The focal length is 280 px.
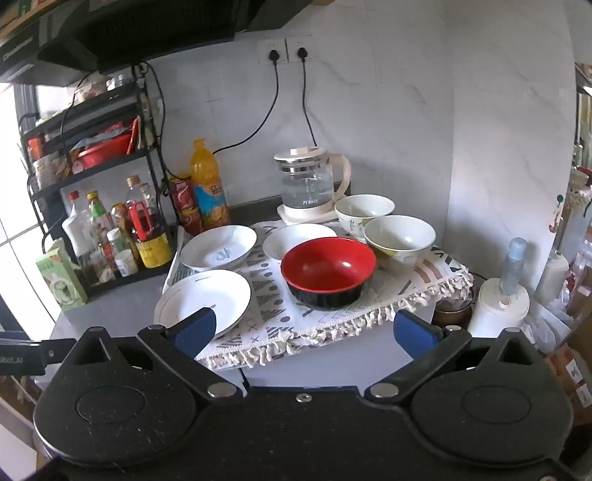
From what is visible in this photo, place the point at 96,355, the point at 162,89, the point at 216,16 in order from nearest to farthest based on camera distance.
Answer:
the point at 96,355 < the point at 216,16 < the point at 162,89

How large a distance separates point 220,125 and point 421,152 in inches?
31.57

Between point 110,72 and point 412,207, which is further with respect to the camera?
point 412,207

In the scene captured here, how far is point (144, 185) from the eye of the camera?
618 millimetres

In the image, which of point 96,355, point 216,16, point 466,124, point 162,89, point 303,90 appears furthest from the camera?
point 466,124

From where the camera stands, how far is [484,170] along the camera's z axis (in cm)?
95.9

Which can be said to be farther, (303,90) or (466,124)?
(466,124)

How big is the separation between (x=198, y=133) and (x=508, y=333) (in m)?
0.849

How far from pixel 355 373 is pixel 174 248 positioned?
55.7cm

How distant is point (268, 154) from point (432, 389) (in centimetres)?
86.6

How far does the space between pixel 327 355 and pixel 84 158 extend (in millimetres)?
758

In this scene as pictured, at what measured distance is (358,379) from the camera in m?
0.653

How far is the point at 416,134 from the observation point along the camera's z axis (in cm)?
99.7

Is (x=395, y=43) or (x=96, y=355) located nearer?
(x=96, y=355)

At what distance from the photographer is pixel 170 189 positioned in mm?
732

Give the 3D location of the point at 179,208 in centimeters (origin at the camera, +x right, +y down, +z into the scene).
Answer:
(-36.9, -10.7, 76.0)

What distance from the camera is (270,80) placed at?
0.732 metres

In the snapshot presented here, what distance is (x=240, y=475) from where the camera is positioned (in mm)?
33

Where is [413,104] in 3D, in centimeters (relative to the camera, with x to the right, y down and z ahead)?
(43.1, -55.4, 92.7)

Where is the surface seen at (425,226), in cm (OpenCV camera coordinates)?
(27.0, -4.1, 57.2)

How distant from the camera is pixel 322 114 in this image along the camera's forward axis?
83.9cm

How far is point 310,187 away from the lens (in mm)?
743

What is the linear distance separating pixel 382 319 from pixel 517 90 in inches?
38.20
